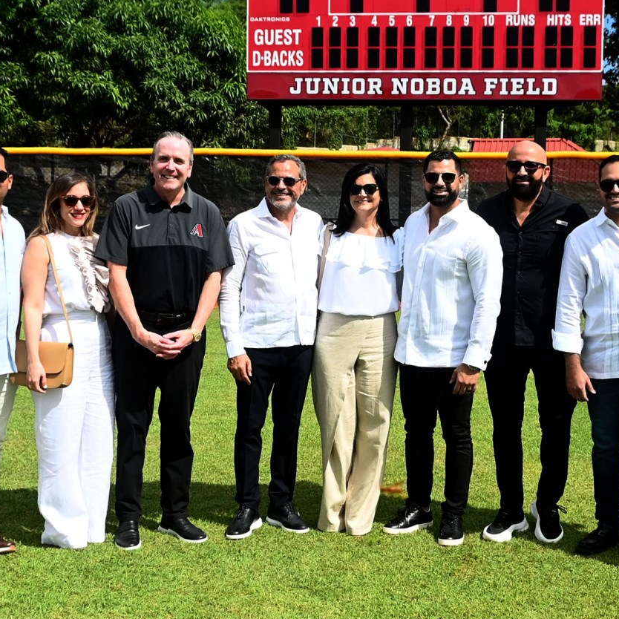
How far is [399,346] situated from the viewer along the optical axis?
166 inches

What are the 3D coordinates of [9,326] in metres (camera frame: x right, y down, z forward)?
(-1.31, 0.07, 3.94)

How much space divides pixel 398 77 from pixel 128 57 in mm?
10256

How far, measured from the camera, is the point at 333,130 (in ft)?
137

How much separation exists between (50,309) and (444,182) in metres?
1.87

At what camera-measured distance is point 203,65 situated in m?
22.0

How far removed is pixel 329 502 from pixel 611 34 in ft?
82.5

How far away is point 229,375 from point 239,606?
13.6 feet

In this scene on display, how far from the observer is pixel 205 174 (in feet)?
33.2

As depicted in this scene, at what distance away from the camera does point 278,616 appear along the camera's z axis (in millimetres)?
3400

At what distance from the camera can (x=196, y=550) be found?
4094mm

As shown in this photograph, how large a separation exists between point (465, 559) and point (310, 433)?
2.24 m

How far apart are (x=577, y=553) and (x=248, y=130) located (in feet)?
67.8

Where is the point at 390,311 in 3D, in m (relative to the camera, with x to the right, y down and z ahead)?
(0.39, 0.01, 4.27)

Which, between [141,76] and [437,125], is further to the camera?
[437,125]

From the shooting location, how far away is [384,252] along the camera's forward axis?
4.25 meters

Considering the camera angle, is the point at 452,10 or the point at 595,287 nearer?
the point at 595,287

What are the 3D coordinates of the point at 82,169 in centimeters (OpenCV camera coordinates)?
(-258, -159, 1016)

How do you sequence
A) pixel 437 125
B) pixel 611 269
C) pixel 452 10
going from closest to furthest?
pixel 611 269
pixel 452 10
pixel 437 125

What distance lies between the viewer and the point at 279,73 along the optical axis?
12.3 metres

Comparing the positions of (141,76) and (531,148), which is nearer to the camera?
(531,148)

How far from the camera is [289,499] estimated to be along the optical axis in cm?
441

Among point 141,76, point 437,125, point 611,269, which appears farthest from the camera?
point 437,125
